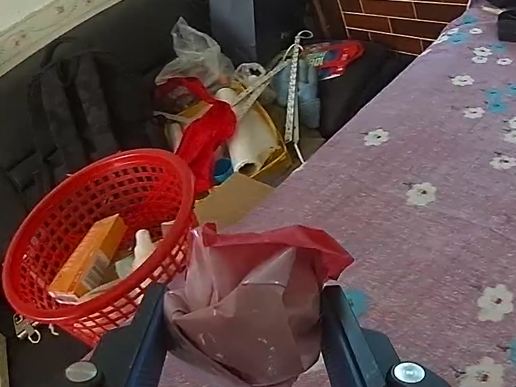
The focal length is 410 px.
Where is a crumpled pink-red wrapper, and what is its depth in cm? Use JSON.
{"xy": [254, 309], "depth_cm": 9.1}
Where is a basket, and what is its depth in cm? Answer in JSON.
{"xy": [44, 248], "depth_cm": 40.5}
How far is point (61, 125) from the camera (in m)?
0.912
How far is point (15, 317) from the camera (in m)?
0.845
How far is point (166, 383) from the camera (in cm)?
23.5
